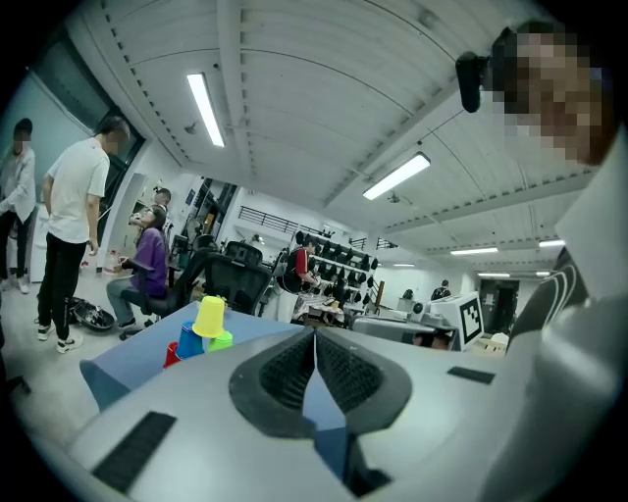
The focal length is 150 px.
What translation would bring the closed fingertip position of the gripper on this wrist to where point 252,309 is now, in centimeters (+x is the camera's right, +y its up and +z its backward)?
(-49.6, -40.4, -105.8)

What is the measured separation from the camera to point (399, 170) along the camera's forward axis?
1.473 meters

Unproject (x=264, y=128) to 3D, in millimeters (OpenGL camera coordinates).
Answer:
(-679, 1868, -1747)

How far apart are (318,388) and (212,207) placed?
602.1cm

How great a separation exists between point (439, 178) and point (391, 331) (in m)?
2.672

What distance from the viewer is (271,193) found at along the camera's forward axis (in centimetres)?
335.9

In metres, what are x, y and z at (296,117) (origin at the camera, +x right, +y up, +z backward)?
(-0.175, 1.762, -1.481)

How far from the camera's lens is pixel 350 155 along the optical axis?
193.6 cm

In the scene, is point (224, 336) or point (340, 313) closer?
point (224, 336)

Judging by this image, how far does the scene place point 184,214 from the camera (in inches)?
138.93

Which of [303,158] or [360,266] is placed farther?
[360,266]

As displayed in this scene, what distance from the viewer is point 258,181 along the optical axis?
3247 millimetres

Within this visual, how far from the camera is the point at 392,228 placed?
3.658 metres

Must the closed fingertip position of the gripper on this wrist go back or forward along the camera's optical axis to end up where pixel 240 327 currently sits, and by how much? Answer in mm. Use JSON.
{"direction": "forward", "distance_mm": 544}

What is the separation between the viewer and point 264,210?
4713 mm

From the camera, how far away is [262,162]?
2599mm

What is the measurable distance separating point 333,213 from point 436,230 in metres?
2.580

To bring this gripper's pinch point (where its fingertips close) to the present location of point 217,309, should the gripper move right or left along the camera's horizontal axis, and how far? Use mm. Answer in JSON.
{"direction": "left", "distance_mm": 219}

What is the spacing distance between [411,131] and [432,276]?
4412mm

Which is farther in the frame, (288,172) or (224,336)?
(288,172)

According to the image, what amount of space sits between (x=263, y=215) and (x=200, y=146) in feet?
8.997

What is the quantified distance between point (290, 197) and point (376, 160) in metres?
2.249

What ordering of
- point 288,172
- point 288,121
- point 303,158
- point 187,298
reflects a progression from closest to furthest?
point 187,298 < point 288,121 < point 303,158 < point 288,172

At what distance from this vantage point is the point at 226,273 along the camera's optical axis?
104.8cm

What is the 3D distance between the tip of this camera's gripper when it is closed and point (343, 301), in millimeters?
2580

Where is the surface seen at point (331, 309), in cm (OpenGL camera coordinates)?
(31.3, -82.8, -218.0)

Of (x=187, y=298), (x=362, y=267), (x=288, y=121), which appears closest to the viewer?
(x=187, y=298)
